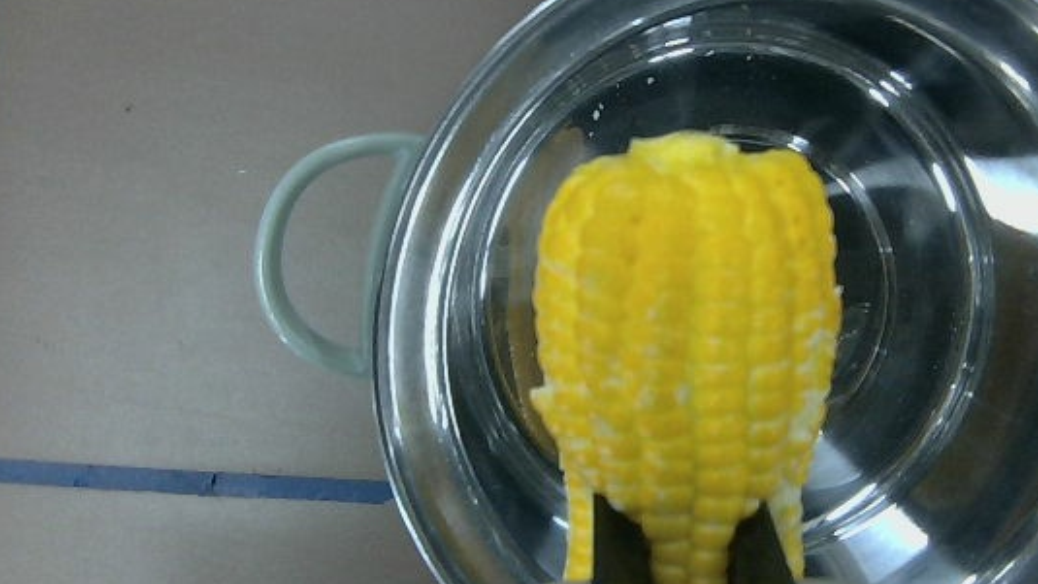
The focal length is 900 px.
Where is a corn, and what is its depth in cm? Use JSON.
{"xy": [685, 295], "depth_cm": 14.2}
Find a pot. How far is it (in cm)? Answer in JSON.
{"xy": [1013, 369], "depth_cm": 31.7}
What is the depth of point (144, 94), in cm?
36.6
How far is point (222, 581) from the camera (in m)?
0.38
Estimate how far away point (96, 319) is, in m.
0.37
